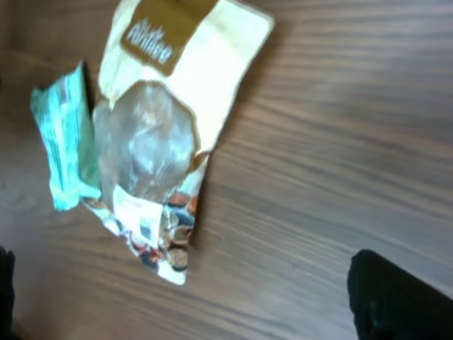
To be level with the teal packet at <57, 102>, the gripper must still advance 27.4cm.
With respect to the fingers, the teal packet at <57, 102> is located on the left.
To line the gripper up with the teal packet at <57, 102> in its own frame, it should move 12.8cm left and 6.5cm down.
